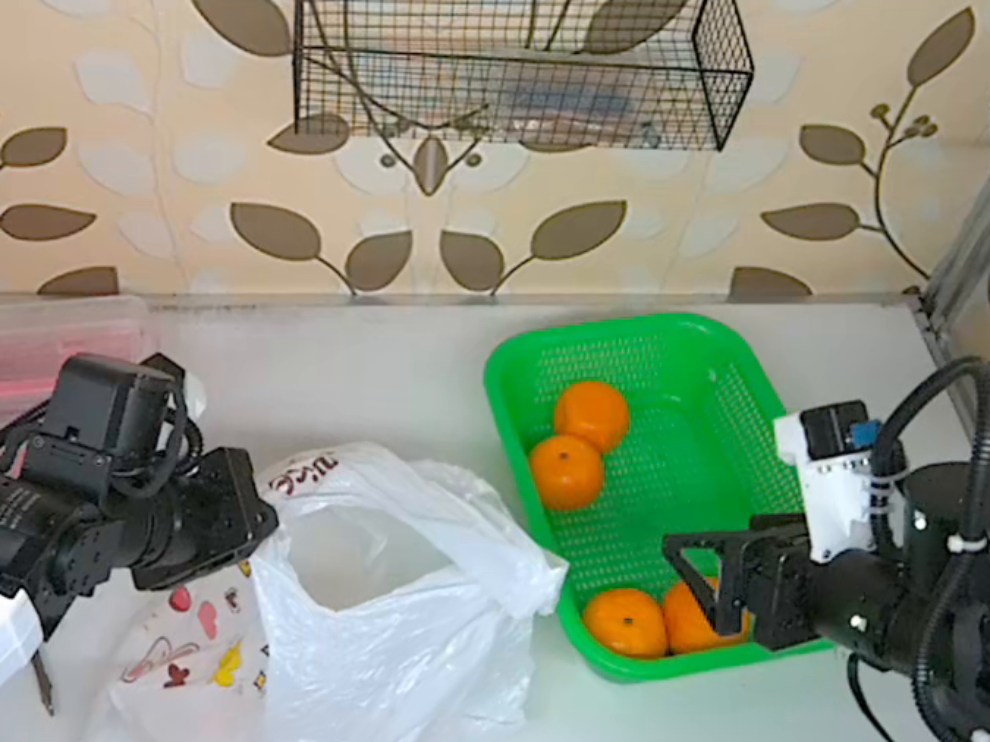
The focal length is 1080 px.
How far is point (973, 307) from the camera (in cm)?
122.9
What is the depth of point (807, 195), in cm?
113.9
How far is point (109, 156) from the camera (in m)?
1.126
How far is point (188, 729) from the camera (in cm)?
81.7
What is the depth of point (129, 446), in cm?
59.9
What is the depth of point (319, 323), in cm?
122.3
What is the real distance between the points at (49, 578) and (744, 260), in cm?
94.7
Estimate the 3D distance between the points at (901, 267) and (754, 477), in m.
0.391
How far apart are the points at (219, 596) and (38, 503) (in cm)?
32.3
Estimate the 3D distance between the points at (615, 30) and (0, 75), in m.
0.588
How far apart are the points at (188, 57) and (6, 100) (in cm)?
19.9
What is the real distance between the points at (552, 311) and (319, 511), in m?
0.555
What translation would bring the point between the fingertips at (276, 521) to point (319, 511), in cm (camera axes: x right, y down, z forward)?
3.1, -0.8, -1.2
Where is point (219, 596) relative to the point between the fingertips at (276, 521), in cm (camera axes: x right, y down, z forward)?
-4.9, 6.5, 6.4
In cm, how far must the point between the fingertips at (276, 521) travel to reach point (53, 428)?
23.0
